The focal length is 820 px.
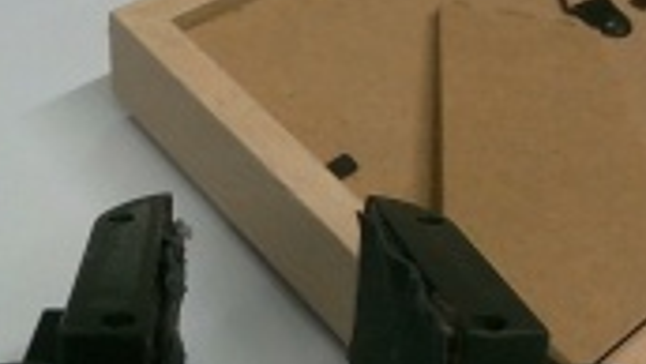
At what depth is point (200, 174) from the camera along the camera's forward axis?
169 millimetres

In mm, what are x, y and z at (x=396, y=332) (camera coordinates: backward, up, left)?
(-91, -17, -8)

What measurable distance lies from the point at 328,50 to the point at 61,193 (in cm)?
6.5

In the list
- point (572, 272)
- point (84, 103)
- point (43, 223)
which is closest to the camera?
point (572, 272)

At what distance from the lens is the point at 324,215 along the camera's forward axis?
0.477 feet

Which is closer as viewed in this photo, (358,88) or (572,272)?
(572,272)

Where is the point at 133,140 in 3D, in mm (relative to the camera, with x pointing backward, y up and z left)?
(-187, 10, 44)

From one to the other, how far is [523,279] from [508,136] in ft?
0.107

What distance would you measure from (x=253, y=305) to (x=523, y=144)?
0.198ft

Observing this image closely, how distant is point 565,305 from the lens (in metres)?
0.140

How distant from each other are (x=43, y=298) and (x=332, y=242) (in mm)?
60

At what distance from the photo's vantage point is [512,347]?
3.04 inches

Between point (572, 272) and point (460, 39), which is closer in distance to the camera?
point (572, 272)

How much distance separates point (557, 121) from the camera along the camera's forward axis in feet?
0.552

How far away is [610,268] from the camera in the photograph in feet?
0.477

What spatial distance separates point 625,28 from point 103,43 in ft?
0.402

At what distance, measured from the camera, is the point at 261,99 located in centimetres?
16.5

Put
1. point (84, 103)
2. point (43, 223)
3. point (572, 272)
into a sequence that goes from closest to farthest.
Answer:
1. point (572, 272)
2. point (43, 223)
3. point (84, 103)

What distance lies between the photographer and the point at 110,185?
0.581ft

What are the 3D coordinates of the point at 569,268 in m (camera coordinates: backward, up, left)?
(-0.145, -0.015, -0.041)

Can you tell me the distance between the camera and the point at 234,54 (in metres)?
0.172

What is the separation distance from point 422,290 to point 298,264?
72 mm

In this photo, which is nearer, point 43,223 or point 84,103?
point 43,223
